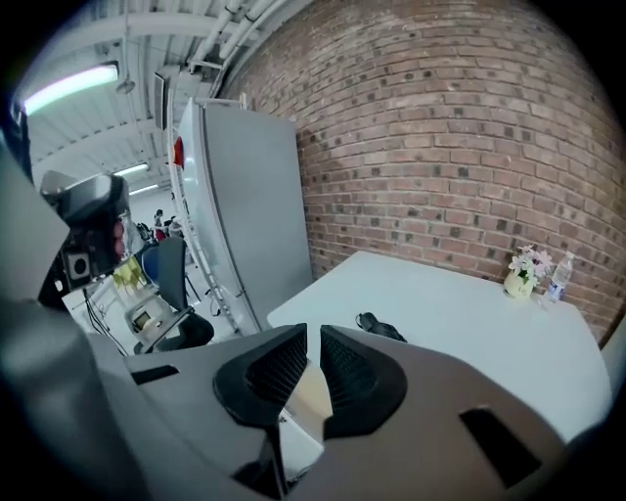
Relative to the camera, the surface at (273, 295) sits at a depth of 32.0 in.
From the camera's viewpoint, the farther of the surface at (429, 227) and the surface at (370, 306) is the surface at (429, 227).
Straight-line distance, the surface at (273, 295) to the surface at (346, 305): 20.0 in.
